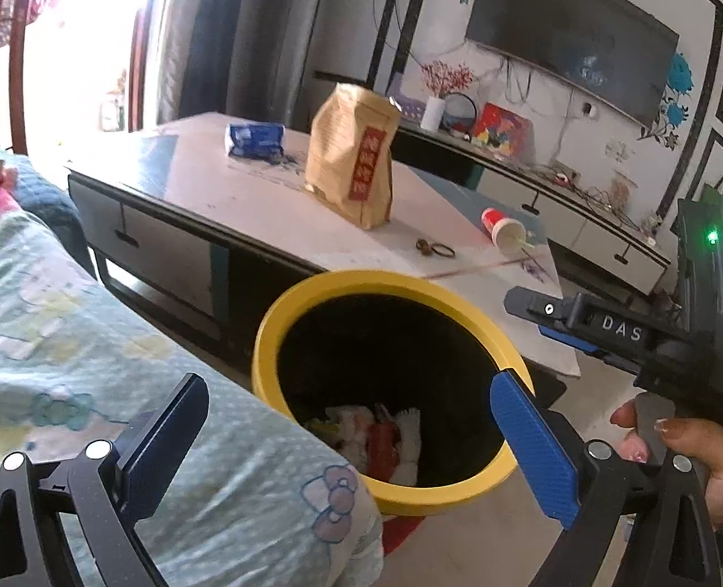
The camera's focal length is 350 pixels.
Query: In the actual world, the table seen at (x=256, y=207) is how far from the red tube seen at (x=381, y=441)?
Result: About 47.5cm.
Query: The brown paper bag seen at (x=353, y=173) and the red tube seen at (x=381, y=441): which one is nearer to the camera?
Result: The red tube.
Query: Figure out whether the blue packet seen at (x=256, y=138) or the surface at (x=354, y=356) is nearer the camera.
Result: The surface at (x=354, y=356).
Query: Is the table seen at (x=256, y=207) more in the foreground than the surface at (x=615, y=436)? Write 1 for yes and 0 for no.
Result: 1
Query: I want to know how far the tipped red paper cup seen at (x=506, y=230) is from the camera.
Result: About 71.3cm.
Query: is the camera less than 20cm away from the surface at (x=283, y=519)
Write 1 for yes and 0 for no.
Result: 1
